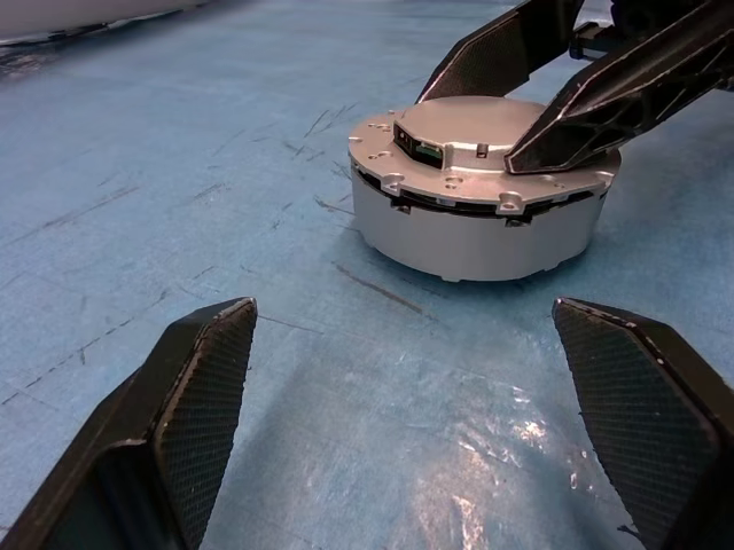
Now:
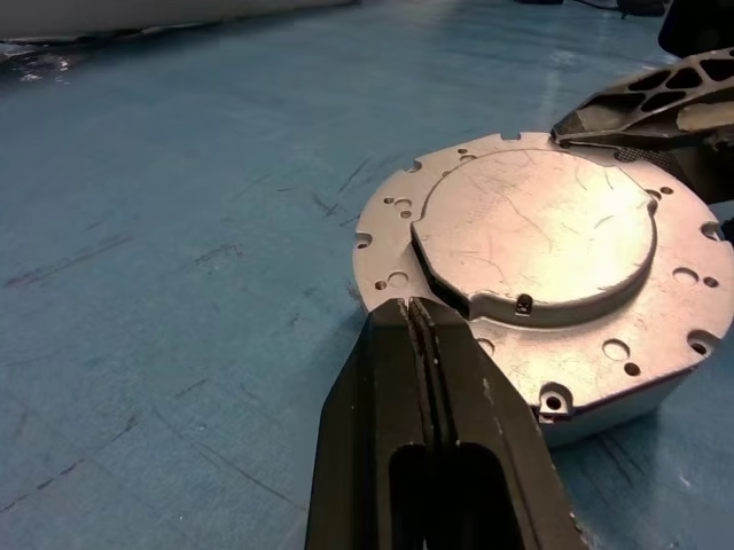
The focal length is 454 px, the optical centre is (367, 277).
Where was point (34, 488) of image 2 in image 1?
[104, 336]
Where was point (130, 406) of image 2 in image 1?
[160, 286]
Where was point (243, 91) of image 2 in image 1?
[212, 68]
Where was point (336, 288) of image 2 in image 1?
[307, 201]
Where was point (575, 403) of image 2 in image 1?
moved
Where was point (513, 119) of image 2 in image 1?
hidden
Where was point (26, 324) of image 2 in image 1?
[69, 249]
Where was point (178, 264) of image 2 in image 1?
[179, 199]
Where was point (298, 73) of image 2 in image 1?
[260, 49]
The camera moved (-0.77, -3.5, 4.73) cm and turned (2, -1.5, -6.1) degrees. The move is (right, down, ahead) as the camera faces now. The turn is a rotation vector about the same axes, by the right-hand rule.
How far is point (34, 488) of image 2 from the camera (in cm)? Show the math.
In image 1: (104, 336)
Lens distortion: small
With the camera's turn undone = (104, 336) rotated by (-2, 1.5, 6.1) degrees = (113, 324)
Shift in y = 324 - 488 = -164 px
Pixels from centre = 324 - 277 = 47 px
Depth = (focal length * move down - pixels from centre * move ahead) / shift = (454 * (-3.5) - 47 * 4.73) / (-164) = (-1589 - 222.31) / (-164) = -1811.31 / (-164) = 11.0 cm
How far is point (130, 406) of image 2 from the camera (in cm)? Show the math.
In image 1: (160, 286)
Lens distortion: small
With the camera's turn undone = (160, 286) rotated by (-2, 1.5, 6.1) degrees = (173, 280)
Shift in y = 280 - 406 = -126 px
Pixels from centre = 280 - 277 = 3 px
Depth = (focal length * move down - pixels from centre * move ahead) / shift = (454 * (-3.5) - 3 * 4.73) / (-126) = (-1589 - 14.19) / (-126) = -1603.19 / (-126) = 12.7 cm
